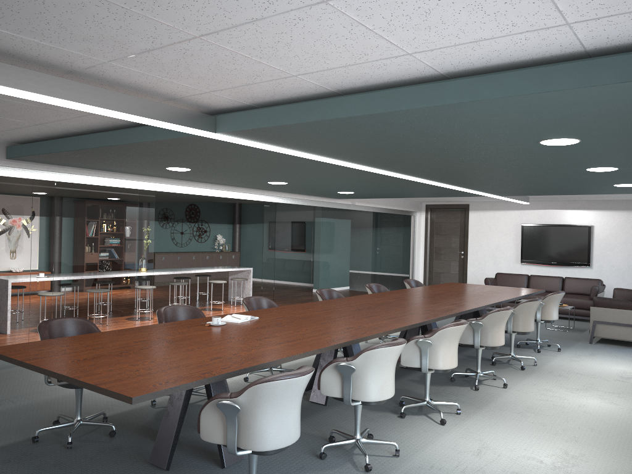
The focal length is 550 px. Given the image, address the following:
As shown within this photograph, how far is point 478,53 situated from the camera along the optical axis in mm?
2342

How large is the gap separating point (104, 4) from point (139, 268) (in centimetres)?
505

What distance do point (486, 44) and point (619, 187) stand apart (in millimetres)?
5024

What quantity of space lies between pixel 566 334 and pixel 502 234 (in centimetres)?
376

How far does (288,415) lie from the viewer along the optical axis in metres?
2.56

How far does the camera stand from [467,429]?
13.1 ft

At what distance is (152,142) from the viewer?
397 cm

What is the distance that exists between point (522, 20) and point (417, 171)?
11.1ft

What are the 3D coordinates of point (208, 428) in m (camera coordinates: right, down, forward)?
(-0.51, 0.91, 2.58)

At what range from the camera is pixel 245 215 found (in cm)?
1598

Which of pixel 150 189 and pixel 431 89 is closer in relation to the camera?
pixel 431 89

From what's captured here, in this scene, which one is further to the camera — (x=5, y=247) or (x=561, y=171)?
(x=5, y=247)

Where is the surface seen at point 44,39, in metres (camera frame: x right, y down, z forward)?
(-1.15, -0.84, 2.32)

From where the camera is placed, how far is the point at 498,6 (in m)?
1.86

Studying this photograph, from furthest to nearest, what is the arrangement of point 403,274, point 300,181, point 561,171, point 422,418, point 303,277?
point 403,274
point 303,277
point 300,181
point 561,171
point 422,418

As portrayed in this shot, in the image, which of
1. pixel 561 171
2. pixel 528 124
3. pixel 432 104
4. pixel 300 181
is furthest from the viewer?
pixel 300 181

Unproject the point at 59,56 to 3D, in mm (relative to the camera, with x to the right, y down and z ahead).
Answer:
(-1192, -839, 2544)

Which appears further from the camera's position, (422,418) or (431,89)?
(422,418)

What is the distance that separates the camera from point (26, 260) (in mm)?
5540

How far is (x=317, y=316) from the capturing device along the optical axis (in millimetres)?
4572

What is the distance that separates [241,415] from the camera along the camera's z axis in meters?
2.52

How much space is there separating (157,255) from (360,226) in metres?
5.53

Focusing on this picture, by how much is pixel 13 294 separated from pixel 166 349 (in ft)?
10.2
